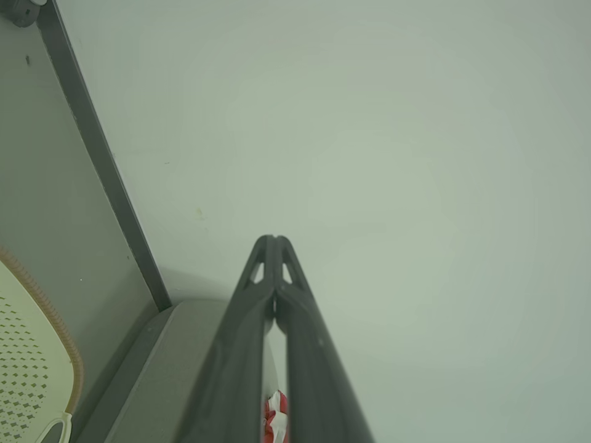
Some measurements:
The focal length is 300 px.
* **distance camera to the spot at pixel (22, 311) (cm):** 32.5
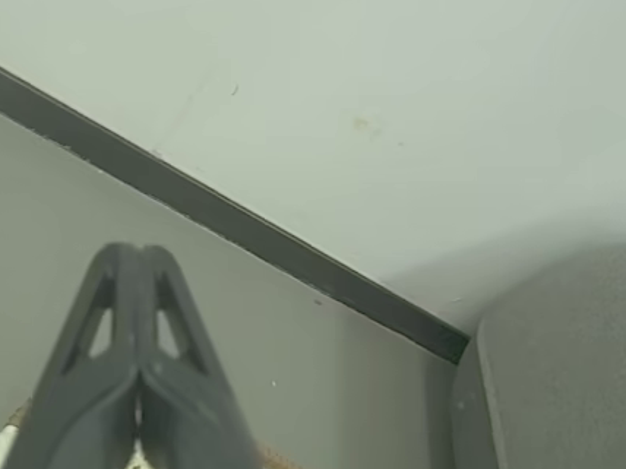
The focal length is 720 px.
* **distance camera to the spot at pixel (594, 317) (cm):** 73.3
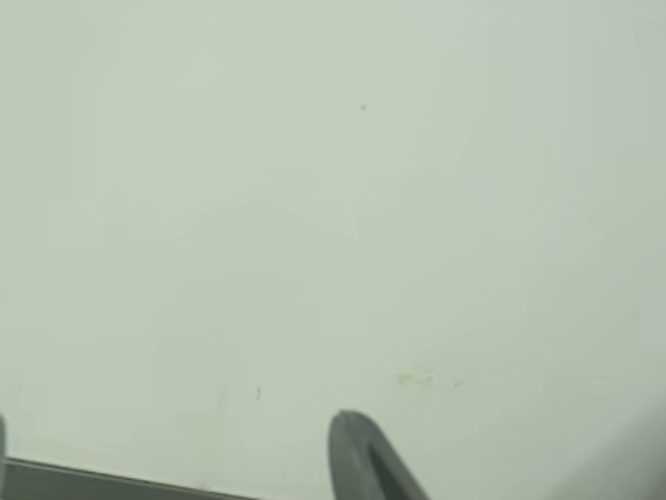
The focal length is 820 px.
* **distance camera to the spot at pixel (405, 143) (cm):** 64.8
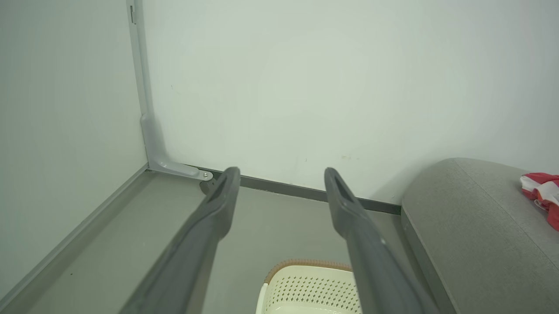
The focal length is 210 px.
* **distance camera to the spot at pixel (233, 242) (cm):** 61.2
